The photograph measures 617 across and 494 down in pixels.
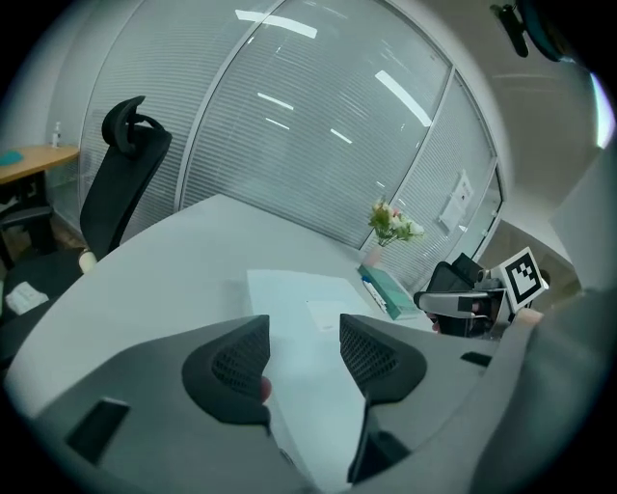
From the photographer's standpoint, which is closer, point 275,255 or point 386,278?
point 275,255

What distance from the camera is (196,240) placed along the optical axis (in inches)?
12.13

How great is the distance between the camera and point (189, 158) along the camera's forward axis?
543 millimetres

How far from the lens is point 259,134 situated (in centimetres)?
57.0

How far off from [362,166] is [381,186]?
18.0cm

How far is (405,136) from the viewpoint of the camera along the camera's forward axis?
0.661m

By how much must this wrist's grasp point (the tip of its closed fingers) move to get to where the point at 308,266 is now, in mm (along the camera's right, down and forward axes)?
(-11, 13, 352)

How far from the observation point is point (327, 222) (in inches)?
33.37

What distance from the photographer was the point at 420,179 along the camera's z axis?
81.3 cm

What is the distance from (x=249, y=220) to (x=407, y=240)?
2.280ft

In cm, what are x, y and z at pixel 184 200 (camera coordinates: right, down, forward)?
(-67.3, -24.9, 63.2)

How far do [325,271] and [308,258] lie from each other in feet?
0.255

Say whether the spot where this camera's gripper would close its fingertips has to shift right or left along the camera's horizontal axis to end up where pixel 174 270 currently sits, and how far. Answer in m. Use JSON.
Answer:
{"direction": "left", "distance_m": 0.258}

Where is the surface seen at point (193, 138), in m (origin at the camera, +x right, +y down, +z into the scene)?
(-0.556, -0.519, 0.495)

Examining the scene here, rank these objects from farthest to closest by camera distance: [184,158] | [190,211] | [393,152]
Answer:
[393,152] > [184,158] > [190,211]

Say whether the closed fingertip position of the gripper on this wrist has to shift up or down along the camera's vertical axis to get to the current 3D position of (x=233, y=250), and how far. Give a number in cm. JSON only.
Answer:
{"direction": "up", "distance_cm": 4.2}

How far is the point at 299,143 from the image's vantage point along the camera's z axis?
0.623 metres

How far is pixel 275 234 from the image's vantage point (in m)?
0.547

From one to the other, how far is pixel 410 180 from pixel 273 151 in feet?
2.824

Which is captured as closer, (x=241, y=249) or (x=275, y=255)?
(x=241, y=249)

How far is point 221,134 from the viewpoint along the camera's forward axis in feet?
1.738

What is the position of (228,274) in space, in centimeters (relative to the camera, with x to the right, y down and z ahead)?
(-16.6, 5.9, 27.8)

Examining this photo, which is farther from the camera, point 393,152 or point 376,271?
point 393,152

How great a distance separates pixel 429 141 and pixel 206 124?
1.317m

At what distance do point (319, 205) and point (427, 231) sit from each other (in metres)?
1.001

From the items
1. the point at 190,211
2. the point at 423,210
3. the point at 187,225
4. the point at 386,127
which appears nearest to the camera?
the point at 187,225

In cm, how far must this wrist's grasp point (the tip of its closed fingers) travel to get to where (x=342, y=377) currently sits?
17.3
